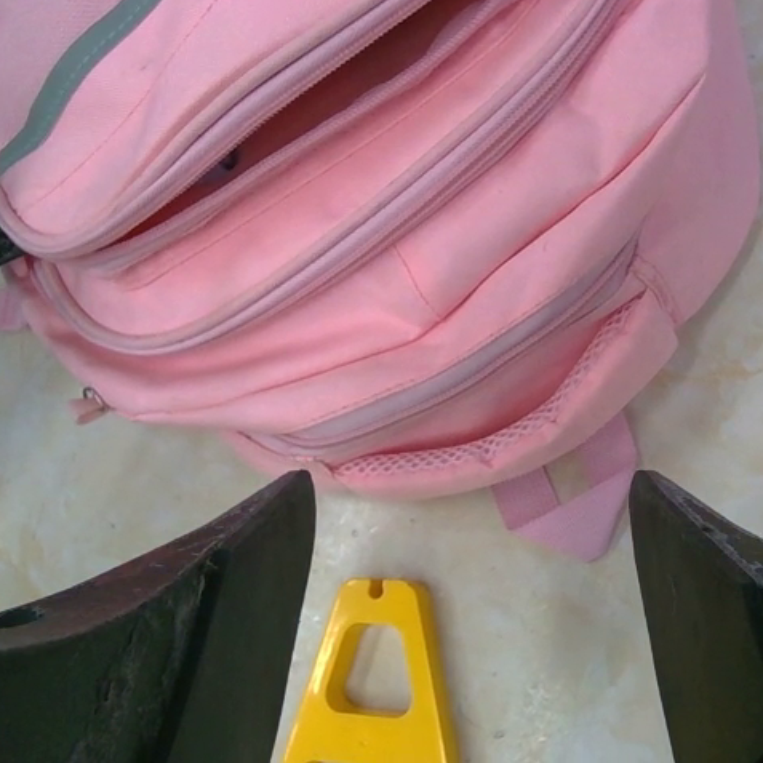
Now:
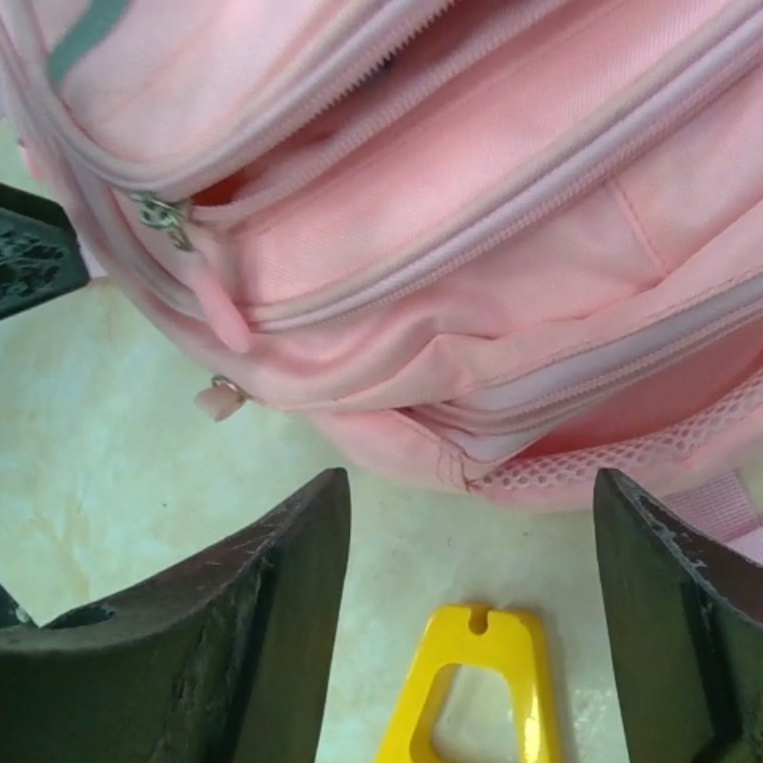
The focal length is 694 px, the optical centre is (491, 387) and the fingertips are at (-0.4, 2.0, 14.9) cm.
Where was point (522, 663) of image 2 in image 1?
[411, 619]
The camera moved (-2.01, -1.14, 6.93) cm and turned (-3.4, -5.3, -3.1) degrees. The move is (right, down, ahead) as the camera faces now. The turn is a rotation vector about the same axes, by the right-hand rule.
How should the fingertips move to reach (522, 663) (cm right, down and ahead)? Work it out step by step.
Same point in image 1: (411, 619)
Lens distortion: small
With the camera's turn undone = (411, 619) rotated by (3.4, 5.3, 3.1) degrees = (465, 570)
Shift in y = 570 − 663 = -93 px
Pixels from centre = 570 − 387 = 183 px
Depth = (focal length × move down − pixels from centre × move ahead) / shift = (694 × (-1.14) − 183 × 6.93) / (-93) = (-791.16 − 1268.19) / (-93) = -2059.35 / (-93) = 22.1 cm
Right of the camera = (x − centre x) × depth / focal length = (522 − 491) × 22.1 / 694 = 1.0 cm
Down from the camera = (y − centre y) × depth / focal length = (663 − 387) × 22.1 / 694 = 8.8 cm
From the fingertips = (right, down, depth) − fingertips = (1.0, 8.8, 22.1) − (-0.4, 2.0, 14.9) = (1.4, 6.8, 7.2) cm
Would the fingertips close on that exact spot? no
